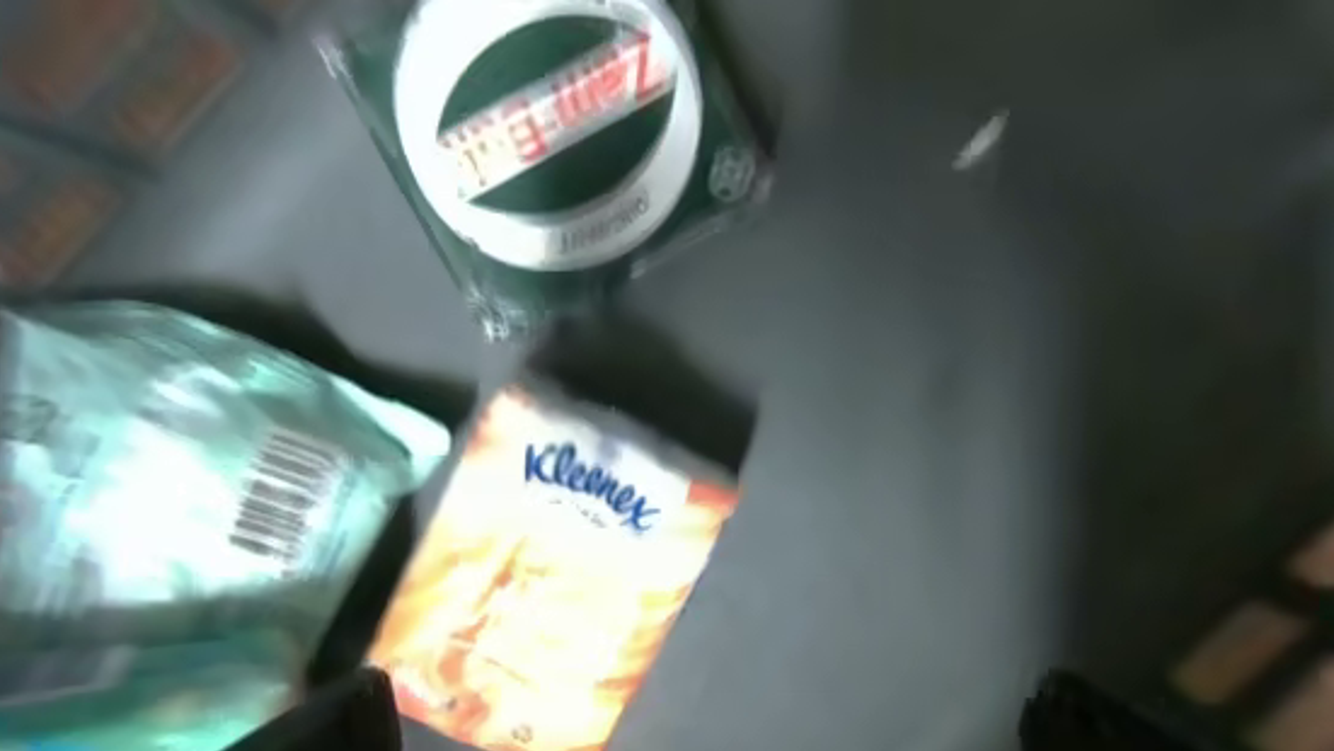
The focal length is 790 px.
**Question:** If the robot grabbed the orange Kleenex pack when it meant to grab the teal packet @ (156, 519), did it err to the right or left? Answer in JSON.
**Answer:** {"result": "right"}

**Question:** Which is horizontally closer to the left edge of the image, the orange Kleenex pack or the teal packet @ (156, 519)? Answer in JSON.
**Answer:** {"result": "the teal packet"}

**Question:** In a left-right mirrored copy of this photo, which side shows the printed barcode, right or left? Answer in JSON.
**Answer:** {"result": "right"}

